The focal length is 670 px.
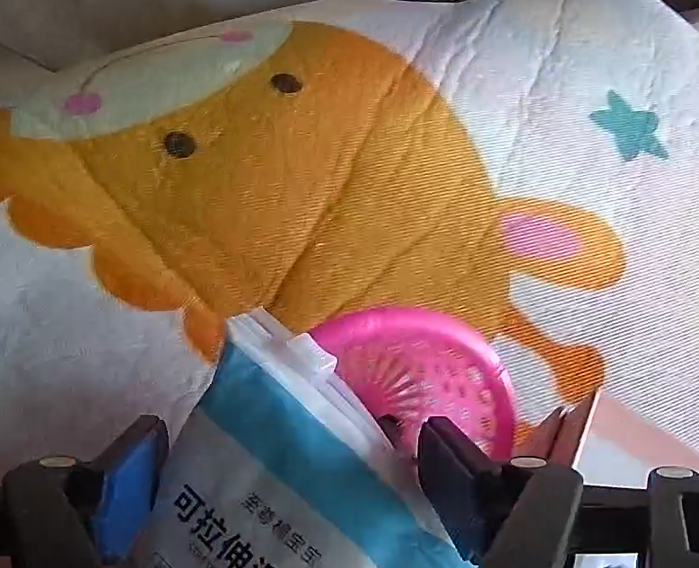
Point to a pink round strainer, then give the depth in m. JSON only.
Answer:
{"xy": [417, 374], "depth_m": 0.181}

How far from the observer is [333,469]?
112 mm

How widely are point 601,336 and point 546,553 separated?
0.723 ft

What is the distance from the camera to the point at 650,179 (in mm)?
312

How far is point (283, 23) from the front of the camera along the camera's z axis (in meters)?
0.341

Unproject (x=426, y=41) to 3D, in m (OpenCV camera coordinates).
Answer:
(0.042, -0.126, 0.333)

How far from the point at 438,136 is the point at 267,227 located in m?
0.093

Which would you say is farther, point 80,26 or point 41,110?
point 80,26

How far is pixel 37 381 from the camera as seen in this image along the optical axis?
19.5 cm

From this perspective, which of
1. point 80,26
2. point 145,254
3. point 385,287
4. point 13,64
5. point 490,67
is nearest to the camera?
point 145,254

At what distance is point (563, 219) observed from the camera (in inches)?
11.53

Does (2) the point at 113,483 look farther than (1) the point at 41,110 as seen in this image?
No

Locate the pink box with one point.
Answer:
[615,447]

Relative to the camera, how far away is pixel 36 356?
0.654 ft

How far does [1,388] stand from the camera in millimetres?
188

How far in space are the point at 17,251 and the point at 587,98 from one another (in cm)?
28.1

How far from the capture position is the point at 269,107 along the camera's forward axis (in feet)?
0.952

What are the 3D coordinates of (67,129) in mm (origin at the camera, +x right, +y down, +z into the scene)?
(-121, -67, 266)

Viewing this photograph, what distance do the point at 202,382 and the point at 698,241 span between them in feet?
0.804
